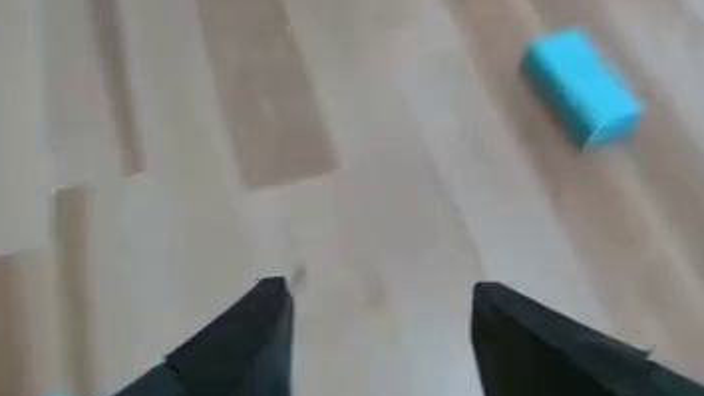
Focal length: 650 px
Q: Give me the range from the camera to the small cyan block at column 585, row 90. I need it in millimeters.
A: about 313 millimeters
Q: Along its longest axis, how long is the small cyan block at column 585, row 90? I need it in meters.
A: about 0.063 meters
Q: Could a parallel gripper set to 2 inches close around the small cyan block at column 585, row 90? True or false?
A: true
